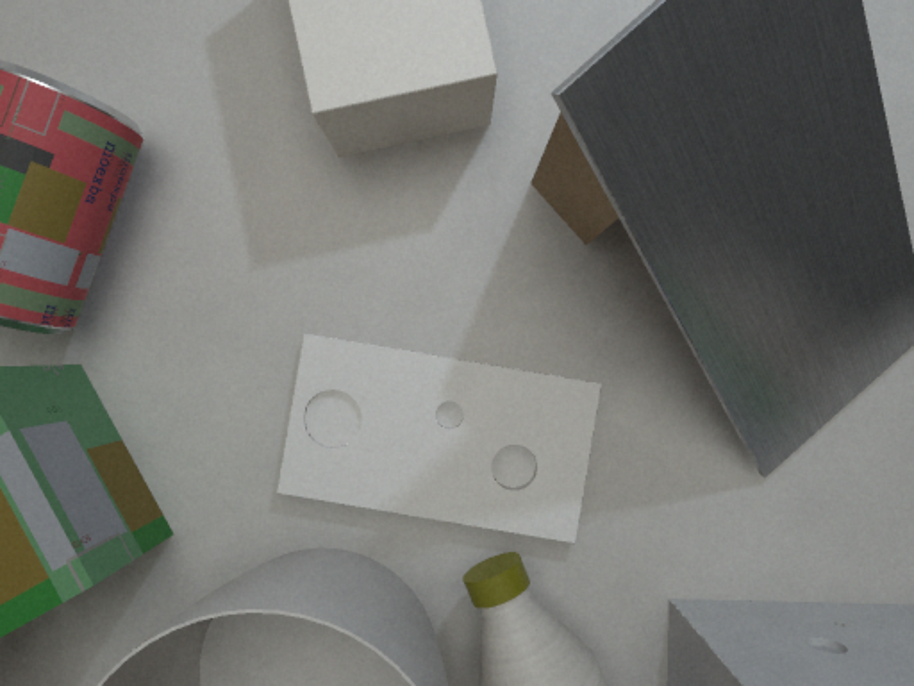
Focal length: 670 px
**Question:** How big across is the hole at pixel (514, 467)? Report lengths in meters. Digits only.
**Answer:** 0.024

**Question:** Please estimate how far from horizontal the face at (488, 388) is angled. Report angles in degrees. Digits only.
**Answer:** 0

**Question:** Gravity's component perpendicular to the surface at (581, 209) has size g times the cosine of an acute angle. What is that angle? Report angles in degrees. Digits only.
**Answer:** 90

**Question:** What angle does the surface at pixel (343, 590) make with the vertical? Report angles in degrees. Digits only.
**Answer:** 4

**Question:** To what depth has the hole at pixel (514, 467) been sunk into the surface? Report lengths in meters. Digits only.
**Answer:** 0.008

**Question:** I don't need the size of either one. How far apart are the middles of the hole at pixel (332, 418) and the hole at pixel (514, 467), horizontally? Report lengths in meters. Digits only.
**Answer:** 0.097

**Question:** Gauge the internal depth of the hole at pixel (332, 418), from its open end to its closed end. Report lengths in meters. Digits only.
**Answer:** 0.004

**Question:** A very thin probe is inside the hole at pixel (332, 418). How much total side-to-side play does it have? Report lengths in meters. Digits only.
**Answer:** 0.030

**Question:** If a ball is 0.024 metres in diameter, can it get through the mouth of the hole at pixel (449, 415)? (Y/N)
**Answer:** N

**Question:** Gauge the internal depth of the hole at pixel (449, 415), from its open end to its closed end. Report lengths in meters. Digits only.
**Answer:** 0.005

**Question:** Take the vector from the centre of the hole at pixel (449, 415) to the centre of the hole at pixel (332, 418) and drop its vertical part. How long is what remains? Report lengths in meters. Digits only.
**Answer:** 0.060

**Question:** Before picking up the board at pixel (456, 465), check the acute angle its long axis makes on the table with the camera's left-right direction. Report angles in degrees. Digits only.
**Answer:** 10

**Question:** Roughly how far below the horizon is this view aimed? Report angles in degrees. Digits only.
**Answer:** 89

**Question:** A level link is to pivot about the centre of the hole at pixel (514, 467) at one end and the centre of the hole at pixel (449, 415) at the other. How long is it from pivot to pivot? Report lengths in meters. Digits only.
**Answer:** 0.043

